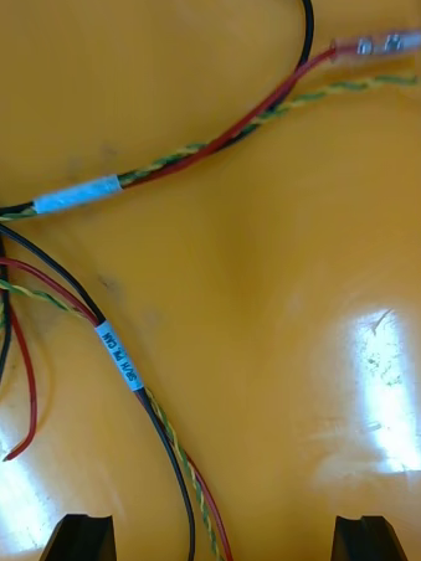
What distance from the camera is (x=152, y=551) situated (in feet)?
0.557

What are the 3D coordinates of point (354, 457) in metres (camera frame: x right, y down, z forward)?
(0.047, 0.057, 0.155)

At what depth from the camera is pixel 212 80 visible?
125 millimetres

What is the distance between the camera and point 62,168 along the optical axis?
13.3 cm

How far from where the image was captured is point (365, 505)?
16.1 centimetres

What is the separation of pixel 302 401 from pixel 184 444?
0.132ft

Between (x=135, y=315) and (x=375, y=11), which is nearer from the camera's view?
(x=375, y=11)

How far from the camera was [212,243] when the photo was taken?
13.7cm

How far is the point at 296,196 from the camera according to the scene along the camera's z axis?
0.132 m

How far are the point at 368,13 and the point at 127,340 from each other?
10.8 cm

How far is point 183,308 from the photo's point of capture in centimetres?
14.3

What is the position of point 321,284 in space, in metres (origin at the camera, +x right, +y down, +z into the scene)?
(0.031, 0.001, 0.139)

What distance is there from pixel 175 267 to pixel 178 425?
0.169 feet

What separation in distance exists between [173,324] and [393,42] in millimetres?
93

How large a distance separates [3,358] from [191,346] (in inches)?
2.24

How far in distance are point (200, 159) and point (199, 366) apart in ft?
0.199

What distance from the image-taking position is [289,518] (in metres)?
0.164

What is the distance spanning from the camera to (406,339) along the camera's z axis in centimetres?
14.3

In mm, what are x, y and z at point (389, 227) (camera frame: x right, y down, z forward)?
(49, -14, 134)

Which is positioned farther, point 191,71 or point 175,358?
point 175,358
